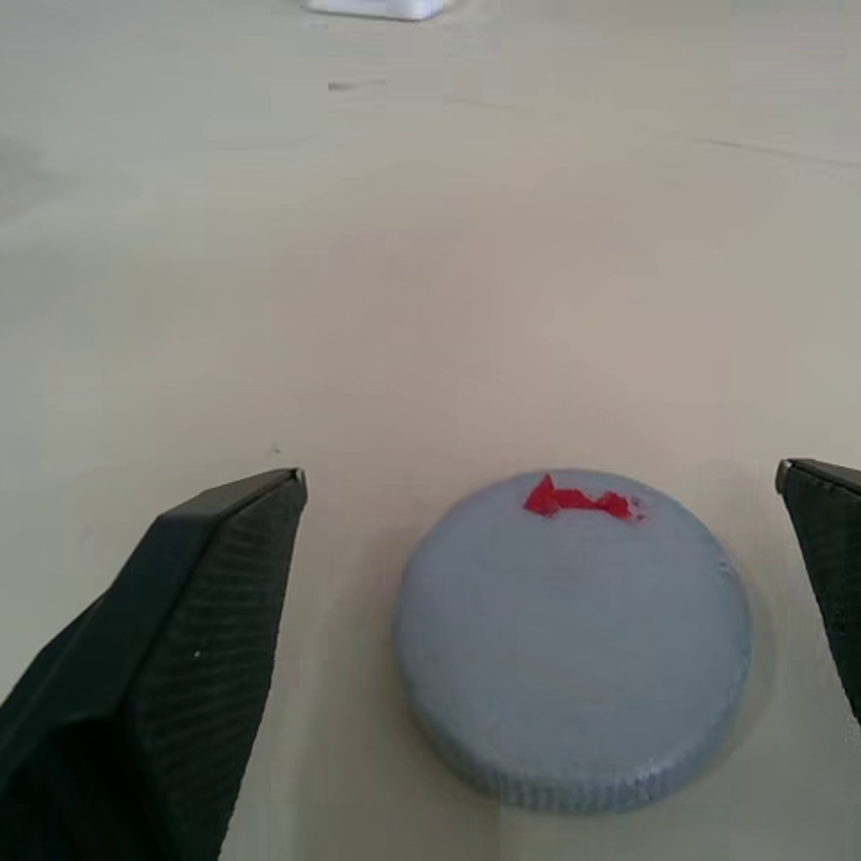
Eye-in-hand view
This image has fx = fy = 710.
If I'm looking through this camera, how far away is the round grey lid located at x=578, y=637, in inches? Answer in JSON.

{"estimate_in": 3.4}

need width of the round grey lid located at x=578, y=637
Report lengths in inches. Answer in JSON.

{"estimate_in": 1.8}

